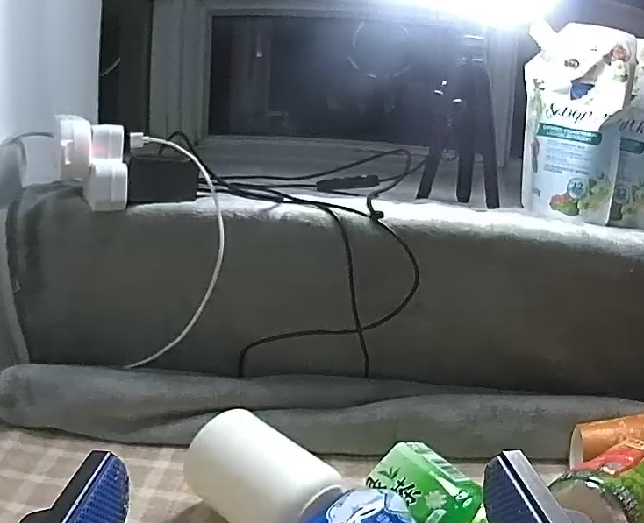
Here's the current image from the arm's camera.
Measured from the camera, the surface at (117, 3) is 894 millimeters away.
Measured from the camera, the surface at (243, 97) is 1178 millimeters away.
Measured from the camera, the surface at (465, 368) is 459 millimeters away.
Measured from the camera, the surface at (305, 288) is 445 millimeters away.
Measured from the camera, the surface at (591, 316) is 443 millimeters away.
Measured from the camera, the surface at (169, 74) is 1077 millimeters away.
